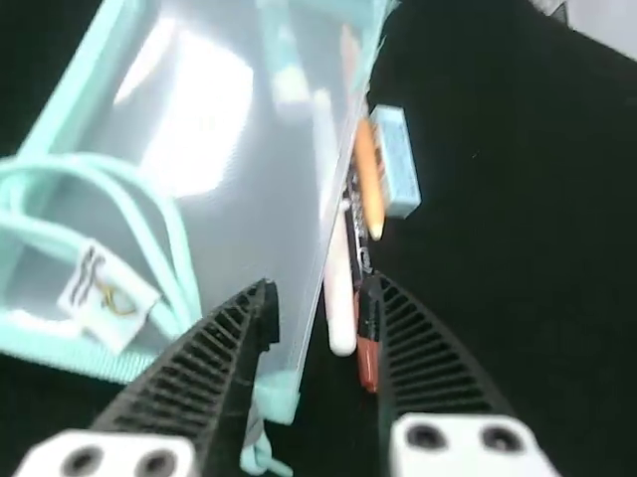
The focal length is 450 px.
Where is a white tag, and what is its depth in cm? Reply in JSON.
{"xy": [105, 295], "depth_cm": 16.5}
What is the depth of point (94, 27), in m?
0.215
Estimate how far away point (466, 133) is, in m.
0.276
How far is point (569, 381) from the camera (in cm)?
21.8
